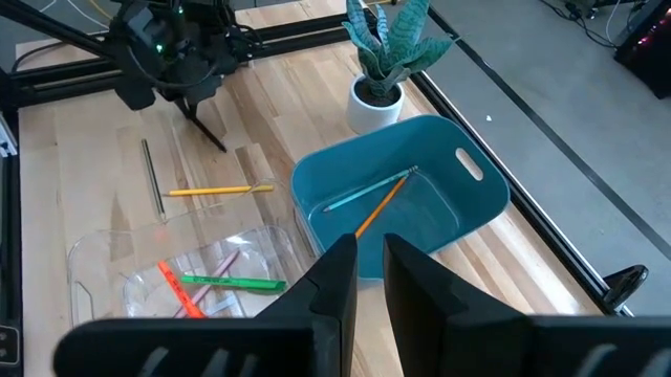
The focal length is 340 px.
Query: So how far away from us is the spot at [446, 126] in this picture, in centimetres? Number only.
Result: 52.5
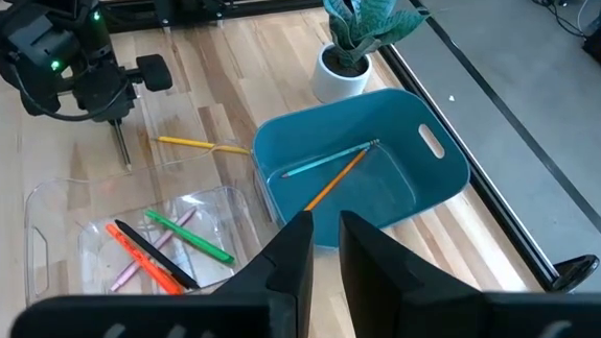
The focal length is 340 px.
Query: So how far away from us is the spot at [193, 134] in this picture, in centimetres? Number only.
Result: 56.2
